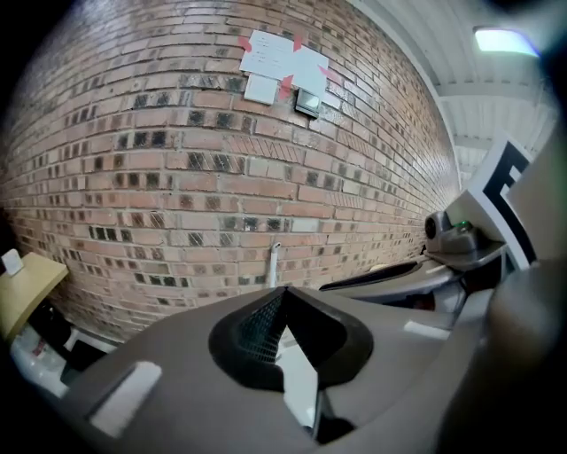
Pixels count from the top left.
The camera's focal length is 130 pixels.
**In this picture, how far from the camera is the handle located at (273, 262)?**
487 mm

**The point at (298, 253) or the point at (314, 180), farther from camera?**
the point at (298, 253)

**How far away does the point at (174, 182) sit from the point where this was shot?**
306 mm

**What's the distance from my viewpoint to the point at (167, 155)?**
273 mm

**What is the distance between the camera and the point at (236, 181)?**
370 mm

**Find the depth of the point at (322, 180).**
468 mm

**Can you measure the handle located at (273, 262) to the point at (167, 155)?**
484 mm

